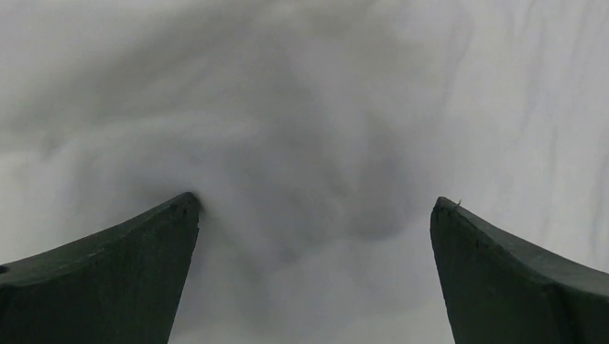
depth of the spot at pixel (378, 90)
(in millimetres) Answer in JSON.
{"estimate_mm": 170}

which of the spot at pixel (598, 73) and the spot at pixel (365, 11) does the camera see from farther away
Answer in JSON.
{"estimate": "spot at pixel (598, 73)"}

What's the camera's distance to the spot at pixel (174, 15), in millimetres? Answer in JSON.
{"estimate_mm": 141}

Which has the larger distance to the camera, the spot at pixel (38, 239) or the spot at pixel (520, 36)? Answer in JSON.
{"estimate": "spot at pixel (520, 36)"}

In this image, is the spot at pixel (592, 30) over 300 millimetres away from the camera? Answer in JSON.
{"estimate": false}

